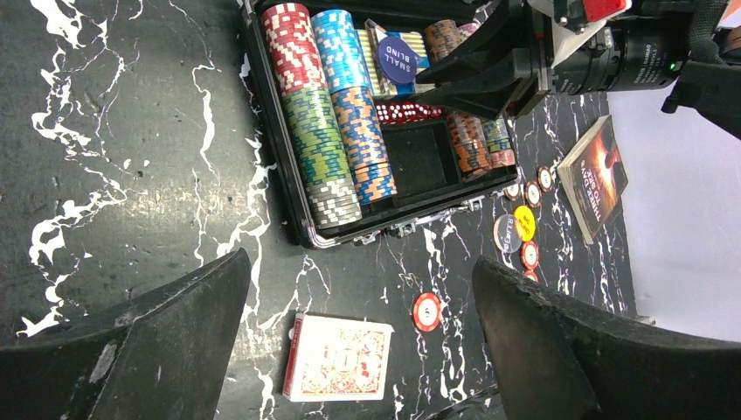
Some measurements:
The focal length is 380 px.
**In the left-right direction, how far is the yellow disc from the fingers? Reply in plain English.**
Approximately 22.3 centimeters to the right.

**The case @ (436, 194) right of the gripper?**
Yep

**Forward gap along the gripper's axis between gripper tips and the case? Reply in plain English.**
18.1 centimeters from the fingertips.

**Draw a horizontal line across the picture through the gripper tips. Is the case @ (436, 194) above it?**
Yep.

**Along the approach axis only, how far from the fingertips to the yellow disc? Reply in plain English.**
Looks like 25.1 centimeters.

